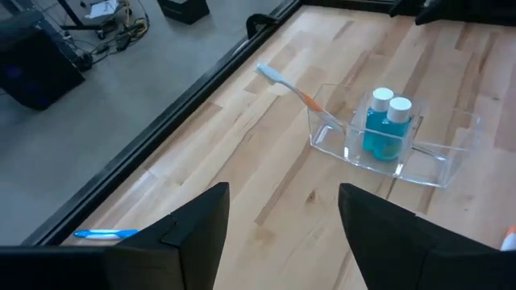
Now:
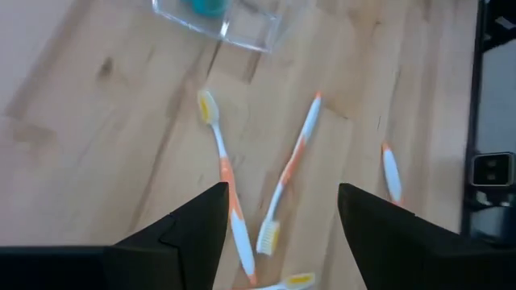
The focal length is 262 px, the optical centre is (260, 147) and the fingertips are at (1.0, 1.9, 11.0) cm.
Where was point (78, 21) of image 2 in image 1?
[299, 168]
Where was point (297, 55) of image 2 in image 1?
[477, 191]
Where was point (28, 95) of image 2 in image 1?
[267, 211]
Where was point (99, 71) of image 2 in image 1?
[307, 198]
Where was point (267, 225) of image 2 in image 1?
out of view
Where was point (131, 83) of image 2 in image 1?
[326, 206]
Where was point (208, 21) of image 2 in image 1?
[385, 164]
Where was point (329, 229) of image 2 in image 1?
out of view
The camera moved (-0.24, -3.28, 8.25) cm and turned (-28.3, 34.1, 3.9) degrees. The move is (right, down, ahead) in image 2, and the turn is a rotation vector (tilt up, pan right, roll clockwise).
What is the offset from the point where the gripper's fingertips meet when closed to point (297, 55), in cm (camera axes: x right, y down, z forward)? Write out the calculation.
Same point in image 1: (477, 191)
Lens distortion: small, but the shift is too small to rely on once the turn is undone
Depth by eye ≈ 30.1 cm
Right of the camera = (x − centre x) × depth / focal length = (297 − 260) × 30.1 / 262 = 4.3 cm
Down from the camera = (y − centre y) × depth / focal length = (55 − 147) × 30.1 / 262 = -10.6 cm
From the fingertips = (right, down, depth) − fingertips = (4.3, -10.6, 30.1) − (1.0, 1.9, 11.0) = (3.3, -12.5, 19.1) cm
Between the fingers? no
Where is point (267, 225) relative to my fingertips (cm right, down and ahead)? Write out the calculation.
Same point in image 1: out of view, so can't triangulate
Depth by eye ≈ 24.9 cm
Right of the camera = (x − centre x) × depth / focal length = (267 − 260) × 24.9 / 262 = 0.7 cm
Down from the camera = (y − centre y) × depth / focal length = (225 − 147) × 24.9 / 262 = 7.4 cm
From the fingertips = (right, down, depth) − fingertips = (0.7, 7.4, 24.9) − (1.0, 1.9, 11.0) = (-0.3, 5.5, 13.9) cm
Between the fingers? no
